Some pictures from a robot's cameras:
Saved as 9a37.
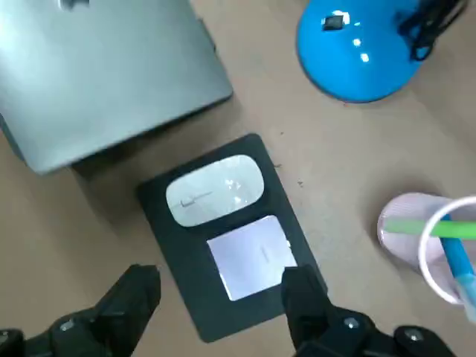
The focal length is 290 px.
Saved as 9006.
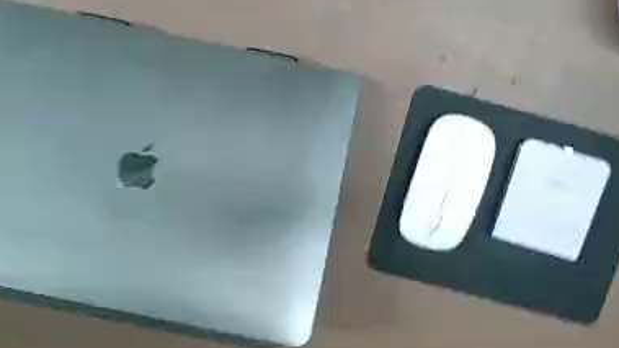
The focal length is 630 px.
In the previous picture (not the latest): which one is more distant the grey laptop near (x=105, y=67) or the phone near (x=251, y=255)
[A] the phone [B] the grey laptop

[A]

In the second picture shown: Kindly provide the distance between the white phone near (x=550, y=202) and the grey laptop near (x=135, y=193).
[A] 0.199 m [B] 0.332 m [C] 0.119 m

[B]

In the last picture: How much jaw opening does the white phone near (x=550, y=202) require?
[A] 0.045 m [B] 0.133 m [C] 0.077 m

[C]

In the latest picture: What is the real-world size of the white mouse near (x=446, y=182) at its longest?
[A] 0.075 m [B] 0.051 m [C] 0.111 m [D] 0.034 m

[C]

